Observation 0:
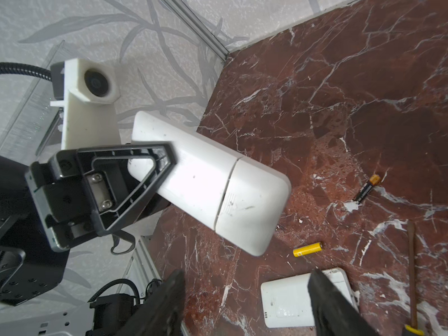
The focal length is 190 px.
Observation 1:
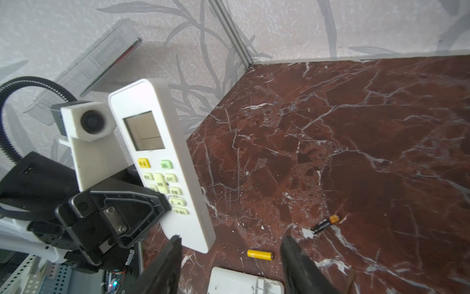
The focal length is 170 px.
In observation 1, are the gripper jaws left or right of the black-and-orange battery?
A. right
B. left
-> B
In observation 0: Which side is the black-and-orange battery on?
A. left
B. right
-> B
